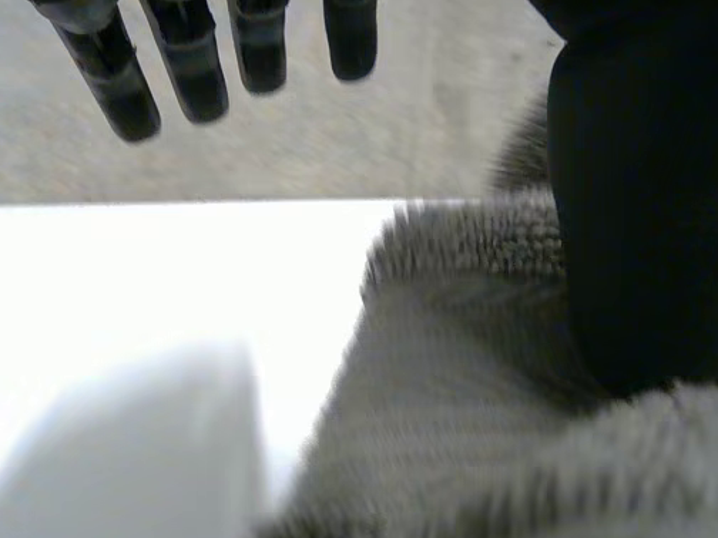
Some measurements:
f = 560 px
- what depth is the spot at (513, 19) at
- 57.2 centimetres
- Is the distance from the camera to the spot at (500, 91) greater than the distance to the spot at (314, 224)?
- Yes
- In this picture, how far from the camera is the spot at (409, 2)?
- 54.4 centimetres
